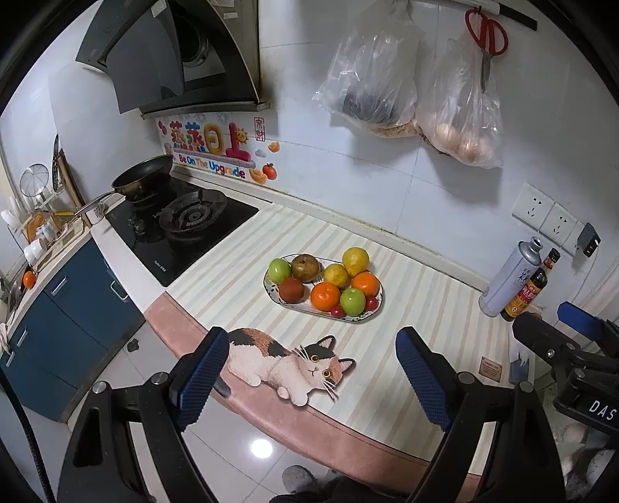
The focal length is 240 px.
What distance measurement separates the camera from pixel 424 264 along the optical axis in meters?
0.622

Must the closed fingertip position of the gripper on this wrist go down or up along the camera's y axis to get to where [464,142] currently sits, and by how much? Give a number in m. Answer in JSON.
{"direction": "up", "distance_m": 0.236}

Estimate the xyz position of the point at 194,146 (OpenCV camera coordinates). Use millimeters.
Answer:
(-514, -510, 862)

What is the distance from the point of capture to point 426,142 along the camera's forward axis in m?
0.408

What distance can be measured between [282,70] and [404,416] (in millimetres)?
837

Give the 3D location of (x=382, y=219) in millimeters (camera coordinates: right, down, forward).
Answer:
(198, -119, 630)

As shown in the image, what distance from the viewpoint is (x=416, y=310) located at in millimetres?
522

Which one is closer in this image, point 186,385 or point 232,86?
point 186,385

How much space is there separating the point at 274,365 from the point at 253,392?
71mm

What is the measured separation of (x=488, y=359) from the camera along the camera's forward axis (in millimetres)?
418

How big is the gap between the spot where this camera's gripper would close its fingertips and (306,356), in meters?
0.353

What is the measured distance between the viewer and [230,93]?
0.490 metres

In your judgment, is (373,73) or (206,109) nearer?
(373,73)

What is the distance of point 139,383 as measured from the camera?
3.268 ft

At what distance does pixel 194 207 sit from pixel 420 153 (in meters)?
0.724

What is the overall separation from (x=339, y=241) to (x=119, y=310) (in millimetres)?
1307

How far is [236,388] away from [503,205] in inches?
27.12

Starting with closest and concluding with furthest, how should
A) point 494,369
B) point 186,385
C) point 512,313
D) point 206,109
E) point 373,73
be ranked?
point 186,385
point 373,73
point 494,369
point 512,313
point 206,109

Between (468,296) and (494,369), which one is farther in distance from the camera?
(468,296)

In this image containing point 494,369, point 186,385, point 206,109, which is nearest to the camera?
point 186,385

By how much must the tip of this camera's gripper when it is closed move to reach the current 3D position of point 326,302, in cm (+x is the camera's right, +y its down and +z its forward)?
(3.2, 4.7, 35.2)

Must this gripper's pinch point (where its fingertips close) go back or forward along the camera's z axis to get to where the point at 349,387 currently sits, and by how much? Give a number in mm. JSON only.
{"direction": "forward", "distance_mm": 274}

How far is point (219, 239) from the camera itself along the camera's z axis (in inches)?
26.56

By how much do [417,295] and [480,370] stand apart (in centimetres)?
25.5

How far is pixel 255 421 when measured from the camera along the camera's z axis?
14.19 inches

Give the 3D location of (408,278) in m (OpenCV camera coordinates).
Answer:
(0.257, 0.040, 0.591)

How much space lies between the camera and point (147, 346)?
1168 mm
